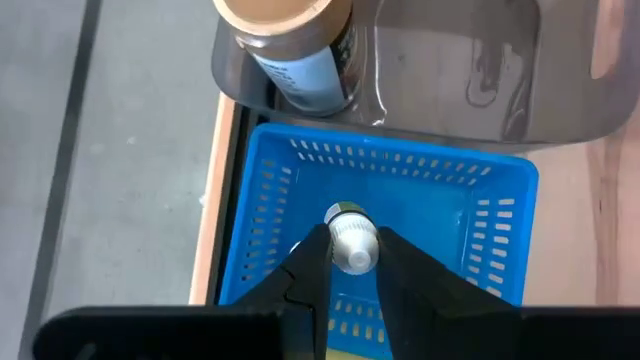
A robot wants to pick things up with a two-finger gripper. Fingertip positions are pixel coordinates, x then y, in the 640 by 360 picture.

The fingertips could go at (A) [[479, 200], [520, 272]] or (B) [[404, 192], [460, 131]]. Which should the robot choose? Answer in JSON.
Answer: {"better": "B", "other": "slips"}

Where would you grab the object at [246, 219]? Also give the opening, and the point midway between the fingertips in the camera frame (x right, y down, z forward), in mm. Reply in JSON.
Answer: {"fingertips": [[380, 180], [388, 131]], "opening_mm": 32, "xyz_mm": [39, -17, 203]}

